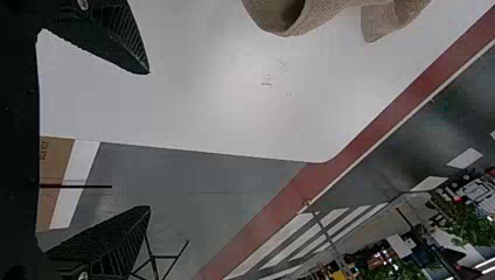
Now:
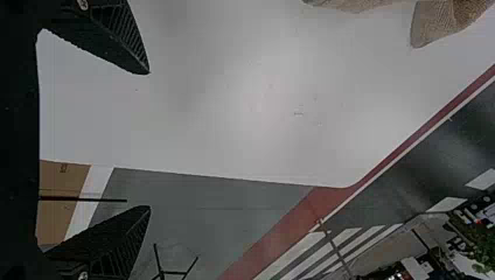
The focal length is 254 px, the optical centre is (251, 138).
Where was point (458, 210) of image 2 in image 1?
[439, 189]
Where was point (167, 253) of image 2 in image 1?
[157, 238]
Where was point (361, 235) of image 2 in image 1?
[348, 215]
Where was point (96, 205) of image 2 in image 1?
[81, 192]
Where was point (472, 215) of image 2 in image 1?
[452, 193]
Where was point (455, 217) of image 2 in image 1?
[437, 195]
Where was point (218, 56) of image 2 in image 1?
[179, 22]
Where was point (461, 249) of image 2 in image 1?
[442, 225]
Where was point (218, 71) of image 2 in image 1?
[181, 38]
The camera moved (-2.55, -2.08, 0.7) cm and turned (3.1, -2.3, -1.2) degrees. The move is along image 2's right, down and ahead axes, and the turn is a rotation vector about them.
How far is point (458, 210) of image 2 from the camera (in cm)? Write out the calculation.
Match in image 1: (439, 189)
Lens distortion: small
Without the rotation = (439, 189) rotated by (-3.1, 2.3, 1.2) degrees = (457, 210)
Parallax in x = 457 - 458 = -1 px, too small to triangulate
Depth ≈ 709.2 cm
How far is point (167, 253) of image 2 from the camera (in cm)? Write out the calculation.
Match in image 1: (157, 238)
Lens distortion: small
Without the rotation = (157, 238) rotated by (-3.1, 2.3, 1.2) degrees = (164, 251)
Parallax in x = 164 - 167 = -3 px, too small to triangulate
Depth ≈ 213.4 cm
